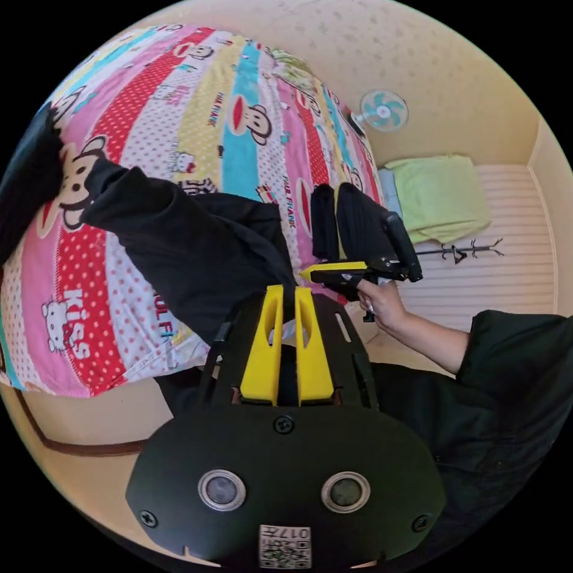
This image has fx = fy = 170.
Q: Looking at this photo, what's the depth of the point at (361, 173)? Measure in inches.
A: 30.6 inches.
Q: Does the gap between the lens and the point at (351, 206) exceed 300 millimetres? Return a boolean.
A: True
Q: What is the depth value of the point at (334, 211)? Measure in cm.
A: 44.0 centimetres.
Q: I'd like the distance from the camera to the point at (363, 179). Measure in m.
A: 0.784 metres.
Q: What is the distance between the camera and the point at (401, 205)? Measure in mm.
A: 1450 millimetres.
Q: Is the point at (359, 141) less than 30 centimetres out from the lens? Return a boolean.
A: False
